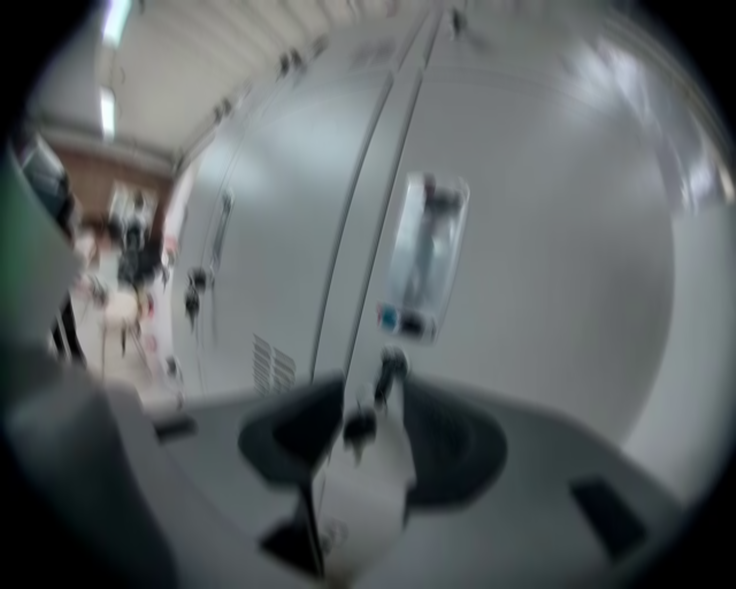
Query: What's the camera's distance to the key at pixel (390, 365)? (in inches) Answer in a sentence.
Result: The estimated depth of the key at pixel (390, 365) from the camera is 4.4 in.
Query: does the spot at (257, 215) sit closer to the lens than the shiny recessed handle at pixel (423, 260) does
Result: No.
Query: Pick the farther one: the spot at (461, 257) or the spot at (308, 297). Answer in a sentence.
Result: From the camera's viewpoint, the farther of the spot at (461, 257) and the spot at (308, 297) is the spot at (308, 297).
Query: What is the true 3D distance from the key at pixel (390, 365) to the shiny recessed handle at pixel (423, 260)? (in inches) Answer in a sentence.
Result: As the crow flies, the key at pixel (390, 365) to the shiny recessed handle at pixel (423, 260) is 2.8 in.
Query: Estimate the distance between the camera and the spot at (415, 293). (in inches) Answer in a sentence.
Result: Along the camera's viewing axis, the spot at (415, 293) is 4.3 in out.
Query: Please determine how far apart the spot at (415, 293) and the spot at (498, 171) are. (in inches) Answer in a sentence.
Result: In the real scene, the spot at (415, 293) and the spot at (498, 171) are separated by 4.0 in, point to point.
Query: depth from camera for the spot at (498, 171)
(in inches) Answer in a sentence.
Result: Along the camera's viewing axis, the spot at (498, 171) is 3.4 in out.
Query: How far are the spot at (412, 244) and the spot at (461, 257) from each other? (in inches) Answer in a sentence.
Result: As the crow flies, the spot at (412, 244) to the spot at (461, 257) is 1.3 in.
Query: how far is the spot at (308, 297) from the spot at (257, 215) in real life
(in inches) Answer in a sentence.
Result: The real-world distance between the spot at (257, 215) and the spot at (308, 297) is approximately 4.9 in.
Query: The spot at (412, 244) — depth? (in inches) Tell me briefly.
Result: The depth of the spot at (412, 244) is 4.3 in.
